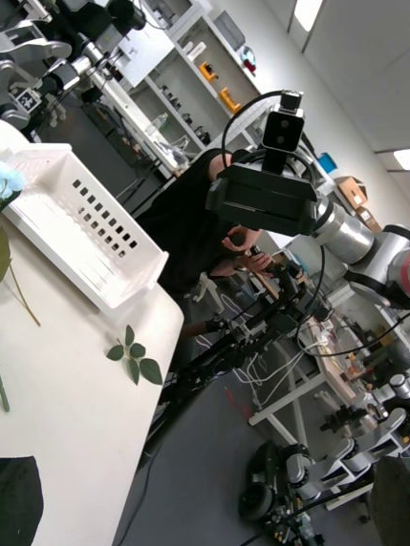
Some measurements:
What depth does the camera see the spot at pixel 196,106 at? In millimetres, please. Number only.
5604

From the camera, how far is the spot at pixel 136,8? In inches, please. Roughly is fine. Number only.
74

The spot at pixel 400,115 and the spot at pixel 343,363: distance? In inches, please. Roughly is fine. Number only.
123

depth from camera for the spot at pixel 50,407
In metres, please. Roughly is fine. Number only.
0.52

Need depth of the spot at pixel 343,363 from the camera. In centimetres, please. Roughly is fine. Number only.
323

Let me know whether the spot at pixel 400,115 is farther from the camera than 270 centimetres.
Yes

